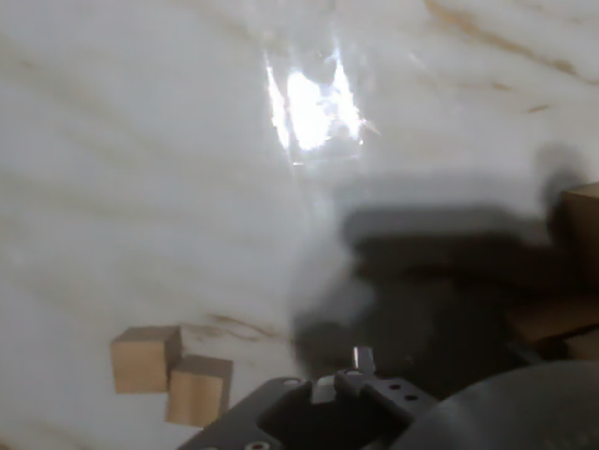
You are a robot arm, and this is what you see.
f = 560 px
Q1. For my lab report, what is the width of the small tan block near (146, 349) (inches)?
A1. 1.4

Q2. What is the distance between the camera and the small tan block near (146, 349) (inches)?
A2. 12.2

